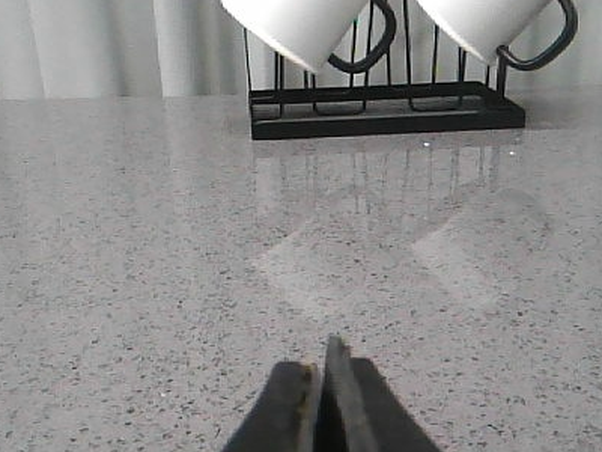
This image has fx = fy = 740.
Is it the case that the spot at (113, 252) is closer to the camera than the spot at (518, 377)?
No
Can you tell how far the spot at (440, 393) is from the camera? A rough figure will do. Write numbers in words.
Twenty-seven centimetres
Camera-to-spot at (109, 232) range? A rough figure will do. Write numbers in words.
Forty-three centimetres
